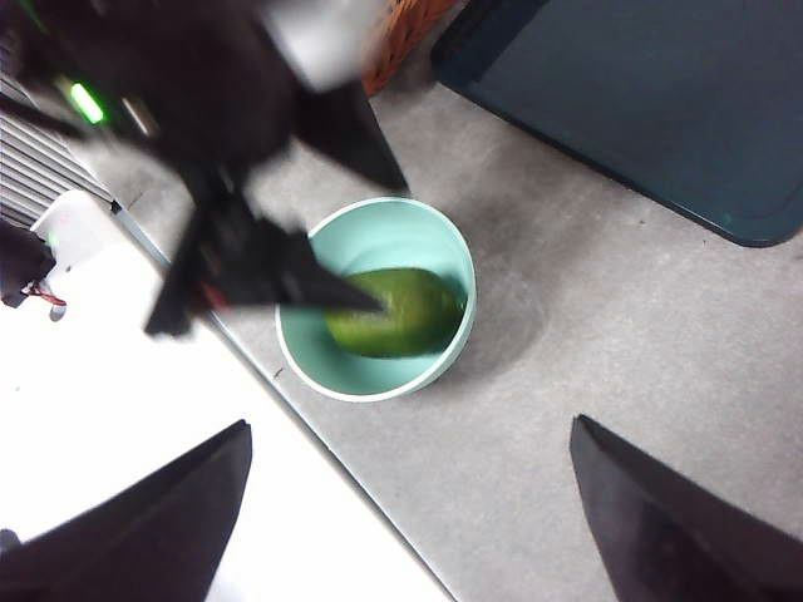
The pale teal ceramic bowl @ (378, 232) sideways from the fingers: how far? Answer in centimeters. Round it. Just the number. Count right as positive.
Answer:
-2
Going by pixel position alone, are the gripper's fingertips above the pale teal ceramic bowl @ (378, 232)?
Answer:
no
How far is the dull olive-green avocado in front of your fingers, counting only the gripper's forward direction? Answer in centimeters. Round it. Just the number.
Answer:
18
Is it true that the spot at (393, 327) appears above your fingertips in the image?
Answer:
yes
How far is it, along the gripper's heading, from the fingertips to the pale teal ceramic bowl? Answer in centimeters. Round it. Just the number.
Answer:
24
